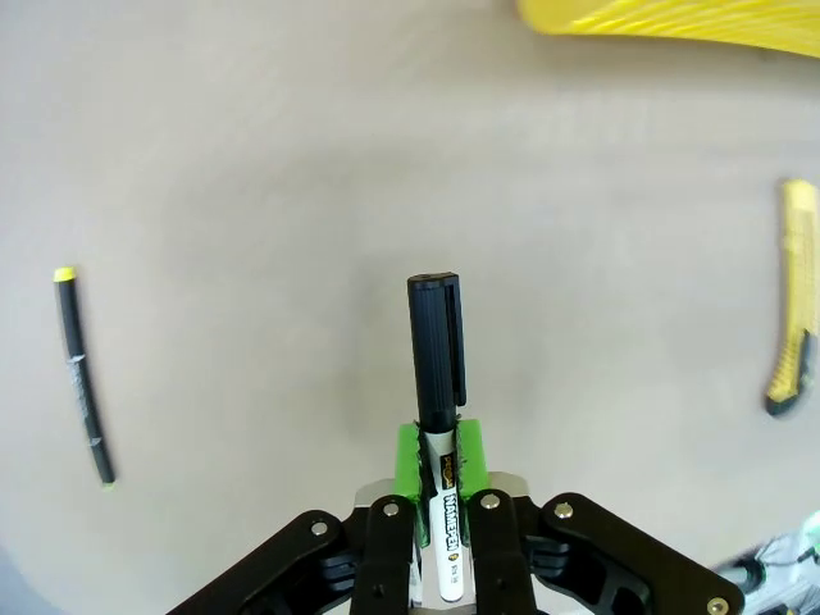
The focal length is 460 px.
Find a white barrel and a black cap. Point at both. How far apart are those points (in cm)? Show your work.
White barrel: at (445, 545), depth ≈ 14.6 cm
Black cap: at (432, 344), depth ≈ 13.1 cm
Gap in the image plane ≈ 7.1 cm
Depth gap = 14.6 - 13.1 = 1.5 cm
Straight-line distance = √(gap in the image plane² + depth gap²) = √(7.1² + 1.5²) = 7.3 cm
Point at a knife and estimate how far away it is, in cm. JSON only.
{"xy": [788, 367], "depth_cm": 20.7}
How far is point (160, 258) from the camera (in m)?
0.195
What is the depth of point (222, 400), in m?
0.215
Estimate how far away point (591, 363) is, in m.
0.211
